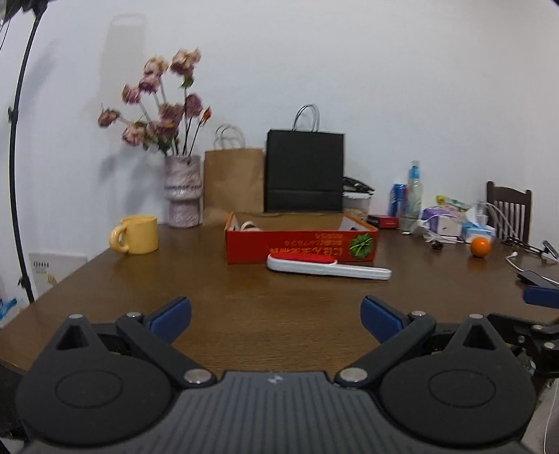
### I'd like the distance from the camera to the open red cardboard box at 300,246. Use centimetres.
54.6 centimetres

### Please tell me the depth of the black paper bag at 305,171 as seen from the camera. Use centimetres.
85.3 centimetres

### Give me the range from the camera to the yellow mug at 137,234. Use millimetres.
557 millimetres

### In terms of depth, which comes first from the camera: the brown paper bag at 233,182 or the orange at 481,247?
the orange

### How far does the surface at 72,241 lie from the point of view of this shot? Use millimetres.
922 millimetres

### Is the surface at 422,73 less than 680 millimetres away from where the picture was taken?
nope

